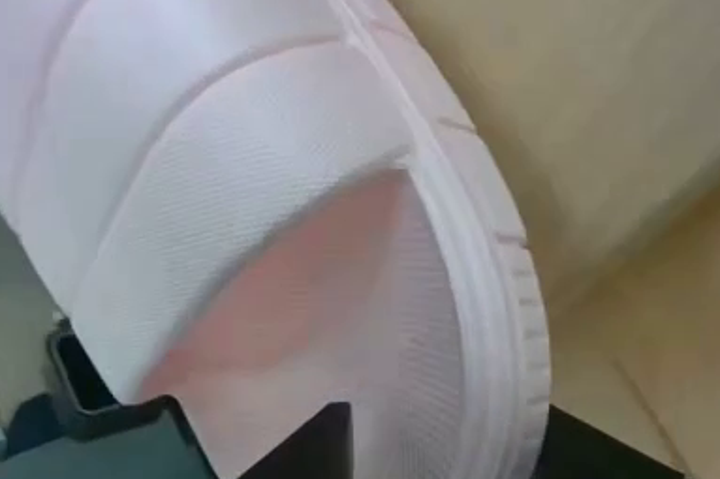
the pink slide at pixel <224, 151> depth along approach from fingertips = 0.3 inches.
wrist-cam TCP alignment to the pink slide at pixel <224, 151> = Left: 1.5 inches, up: 1.8 inches.
